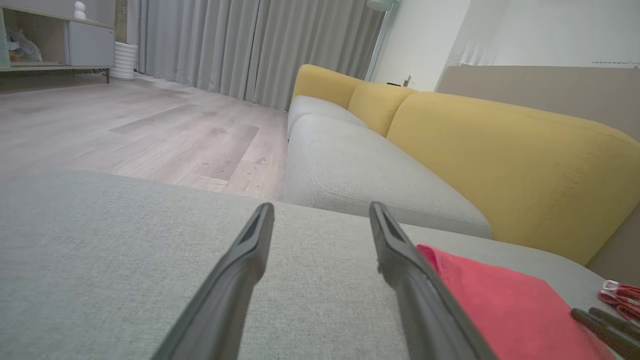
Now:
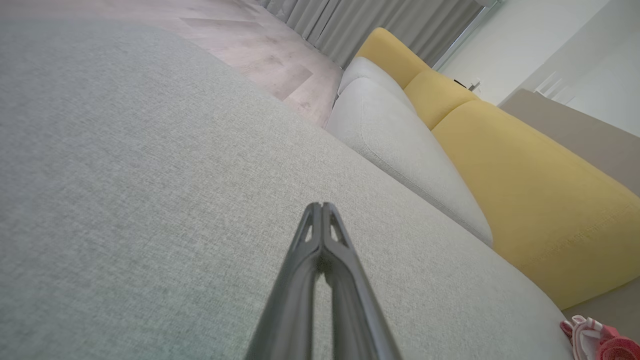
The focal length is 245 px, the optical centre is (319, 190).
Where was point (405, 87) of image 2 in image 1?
[347, 106]
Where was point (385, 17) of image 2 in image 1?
[306, 53]
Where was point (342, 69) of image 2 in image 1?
[286, 112]
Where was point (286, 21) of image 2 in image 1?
[219, 91]
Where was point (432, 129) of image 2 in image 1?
[386, 135]
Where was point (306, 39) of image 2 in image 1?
[243, 99]
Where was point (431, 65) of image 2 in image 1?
[362, 77]
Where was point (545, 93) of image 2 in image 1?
[470, 62]
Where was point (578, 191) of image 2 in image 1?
[544, 142]
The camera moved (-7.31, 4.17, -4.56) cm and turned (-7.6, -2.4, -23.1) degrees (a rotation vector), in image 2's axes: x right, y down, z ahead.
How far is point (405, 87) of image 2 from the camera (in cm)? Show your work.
Match in image 1: (347, 106)
Lens distortion: small
Corrected for the turn = (347, 106) rotated by (7.6, 2.4, 23.1) degrees = (398, 89)
Shift in x = 398 - 405 = -7 px, too small to triangulate
Depth by eye ≈ 256.3 cm
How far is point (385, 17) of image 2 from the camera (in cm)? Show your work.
Match in image 1: (306, 53)
Lens distortion: small
Corrected for the turn = (306, 53) rotated by (7.6, 2.4, 23.1) degrees = (382, 16)
Shift in x = 382 - 385 = -3 px, too small to triangulate
Depth by eye ≈ 299.3 cm
